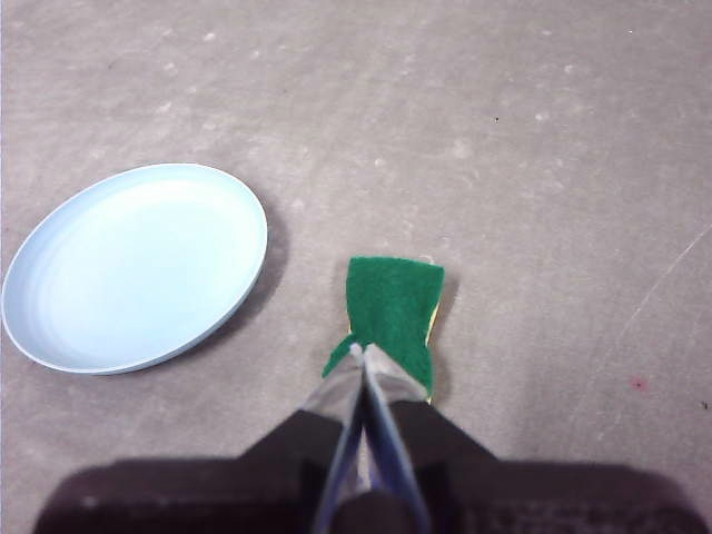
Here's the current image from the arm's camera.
1. Guess how far the sponge located at x=389, y=313 is from the lens. [mm] Tell me briefly.
Around 321 millimeters.
2. Say how far the sponge located at x=389, y=313 is from the faint curved scratch located at x=658, y=285. [mm] Tell me briefly.
Straight line: 194 millimeters.
3. Is the gap between the camera and the faint curved scratch located at x=658, y=285 smaller than 800 millimeters?
yes
4. Could you estimate how far the spot at pixel x=255, y=450 is from the camera? [mm] Tell me briefly.
The depth is 83 millimeters.
5. What's the depth to the spot at pixel x=642, y=336? [mm] Tell me briefly.
The spot at pixel x=642, y=336 sits about 333 millimeters away.
6. does the spot at pixel x=152, y=365 sit closer to the lens than the spot at pixel x=686, y=107 does
yes
